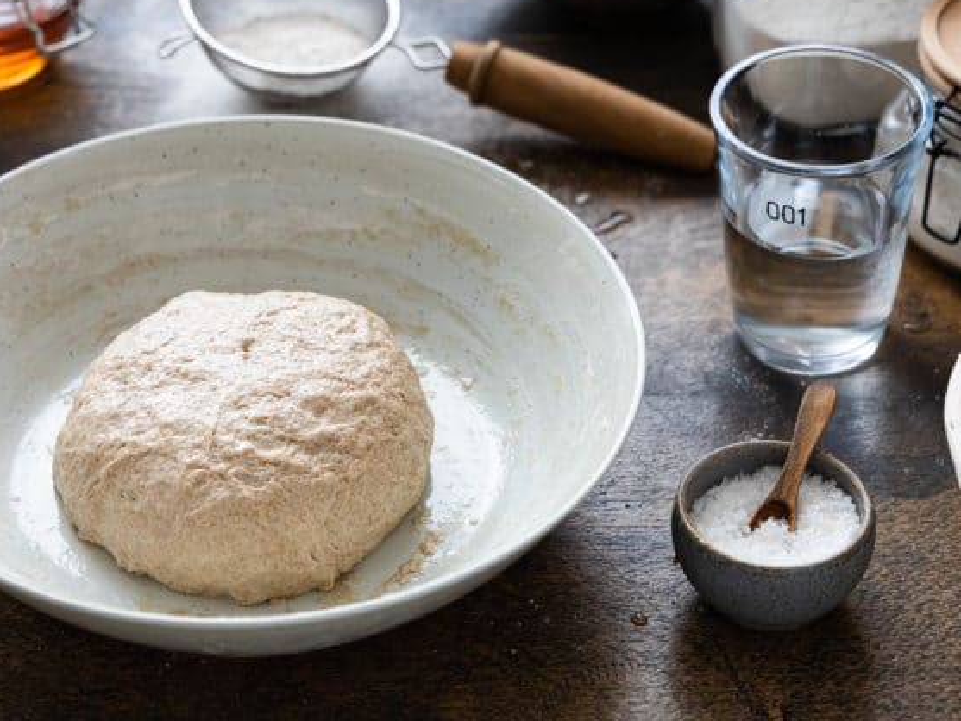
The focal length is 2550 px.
The round dough ball at (247,444) — depth in cm? Answer in JSON. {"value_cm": 86.3}
What's the drinking glass of water's width in cm? Answer in JSON. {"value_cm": 7.1}
the round dough ball at (247,444) broader than 5.9 cm
Answer in JSON. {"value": true}
Checking: how far is the sieve with flour at (354,18) from my camera right now in cm? Answer in JSON. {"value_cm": 113.6}
What is the depth value of the small dark ceramic bowl at (761,582) in cm? Answer in JSON. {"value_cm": 83.5}
how wide would u say the small dark ceramic bowl at (761,582) is
(Unit: cm) Answer in JSON. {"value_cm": 6.5}
